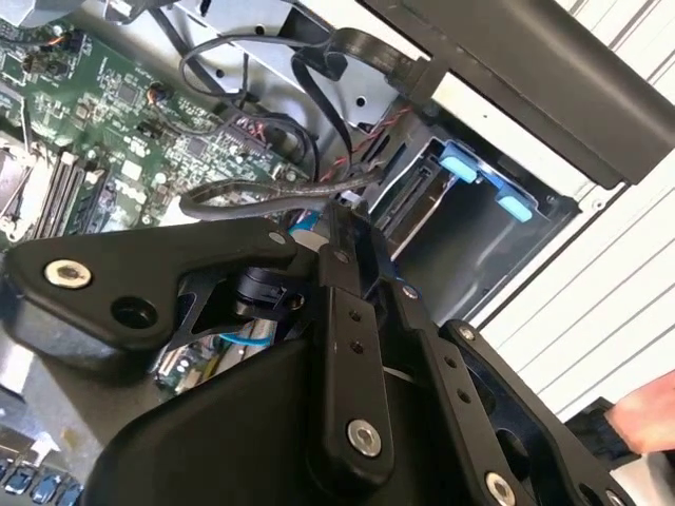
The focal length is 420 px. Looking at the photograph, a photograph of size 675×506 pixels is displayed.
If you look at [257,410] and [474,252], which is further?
[474,252]

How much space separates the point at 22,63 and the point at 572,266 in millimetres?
453

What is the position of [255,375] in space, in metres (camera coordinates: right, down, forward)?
(-0.015, 0.023, 0.076)

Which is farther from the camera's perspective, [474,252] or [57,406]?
[474,252]

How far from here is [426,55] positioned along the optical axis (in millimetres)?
146

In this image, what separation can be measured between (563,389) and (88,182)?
478 mm

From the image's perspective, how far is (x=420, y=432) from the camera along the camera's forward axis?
8.2cm

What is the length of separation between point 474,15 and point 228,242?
11.3 centimetres

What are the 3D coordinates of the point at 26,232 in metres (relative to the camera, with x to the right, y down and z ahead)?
(-0.266, -0.016, 0.356)

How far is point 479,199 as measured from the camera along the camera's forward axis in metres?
0.259

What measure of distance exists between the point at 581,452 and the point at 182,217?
1.012 ft

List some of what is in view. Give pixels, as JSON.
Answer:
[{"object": "dark disk wire", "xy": [265, 193]}]

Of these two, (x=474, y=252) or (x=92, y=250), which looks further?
(x=474, y=252)

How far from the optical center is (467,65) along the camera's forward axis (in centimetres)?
14.6

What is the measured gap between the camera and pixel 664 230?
338 mm

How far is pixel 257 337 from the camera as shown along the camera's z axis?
0.272 m

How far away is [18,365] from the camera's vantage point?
65 mm

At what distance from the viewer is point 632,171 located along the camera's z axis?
0.158m
